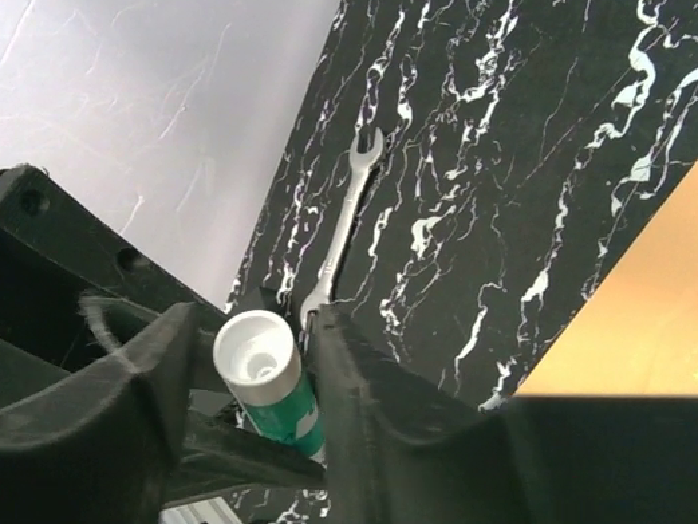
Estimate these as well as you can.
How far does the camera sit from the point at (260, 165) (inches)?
Depth: 29.8 in.
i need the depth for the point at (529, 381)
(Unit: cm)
Roughly 45.2 cm.
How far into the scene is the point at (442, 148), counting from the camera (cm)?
56.1 cm, roughly.
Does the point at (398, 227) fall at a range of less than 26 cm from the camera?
no
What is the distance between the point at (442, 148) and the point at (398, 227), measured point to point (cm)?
That's roughly 8.6 cm.
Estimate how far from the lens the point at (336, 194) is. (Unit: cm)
I'd estimate 64.8 cm.
